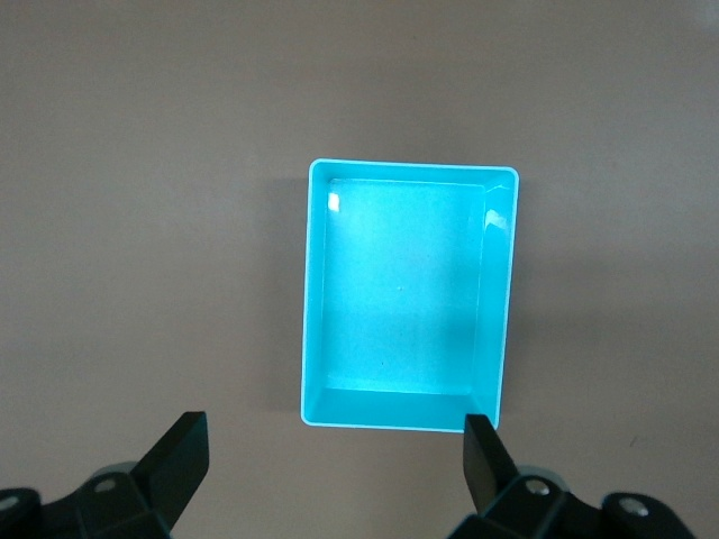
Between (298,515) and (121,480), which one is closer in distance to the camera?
(121,480)

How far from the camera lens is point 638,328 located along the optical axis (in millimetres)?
618

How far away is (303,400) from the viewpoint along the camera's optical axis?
1.727 feet

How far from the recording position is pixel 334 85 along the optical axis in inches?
23.21

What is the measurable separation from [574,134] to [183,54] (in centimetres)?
54.5

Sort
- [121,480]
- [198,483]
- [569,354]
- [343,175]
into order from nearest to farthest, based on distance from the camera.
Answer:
[121,480]
[198,483]
[343,175]
[569,354]

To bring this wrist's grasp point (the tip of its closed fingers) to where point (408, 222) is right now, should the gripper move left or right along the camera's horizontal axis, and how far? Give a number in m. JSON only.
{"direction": "right", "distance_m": 0.073}

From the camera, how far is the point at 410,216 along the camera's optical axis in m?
0.605

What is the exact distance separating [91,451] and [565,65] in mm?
876

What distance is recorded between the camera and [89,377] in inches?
24.97

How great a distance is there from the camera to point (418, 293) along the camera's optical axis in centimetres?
61.5

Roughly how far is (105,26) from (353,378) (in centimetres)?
59.3

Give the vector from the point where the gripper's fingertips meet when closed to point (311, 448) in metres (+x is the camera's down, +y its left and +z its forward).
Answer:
(0.195, 0.065, 0.477)

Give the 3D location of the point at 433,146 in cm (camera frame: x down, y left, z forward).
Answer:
(-17.5, -9.6, 59.7)

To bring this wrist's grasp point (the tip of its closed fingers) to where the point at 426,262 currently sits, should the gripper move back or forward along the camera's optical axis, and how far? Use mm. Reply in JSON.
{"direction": "forward", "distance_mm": 447}

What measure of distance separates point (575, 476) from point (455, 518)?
18.9cm

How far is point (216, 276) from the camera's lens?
617 millimetres

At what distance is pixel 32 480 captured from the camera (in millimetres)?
650

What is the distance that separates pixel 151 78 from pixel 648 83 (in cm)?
67.7

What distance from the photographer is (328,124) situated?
1.951ft

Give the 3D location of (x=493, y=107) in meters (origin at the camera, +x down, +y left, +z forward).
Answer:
(-0.228, -0.178, 0.590)

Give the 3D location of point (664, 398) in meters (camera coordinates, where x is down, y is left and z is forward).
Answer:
(0.180, -0.439, 0.628)

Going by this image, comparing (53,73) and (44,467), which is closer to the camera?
(53,73)

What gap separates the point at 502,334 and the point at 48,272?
63.0 centimetres

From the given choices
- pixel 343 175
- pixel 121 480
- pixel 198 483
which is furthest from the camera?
pixel 343 175

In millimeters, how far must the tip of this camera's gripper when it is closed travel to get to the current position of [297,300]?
463

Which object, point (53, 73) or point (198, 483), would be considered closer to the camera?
point (198, 483)
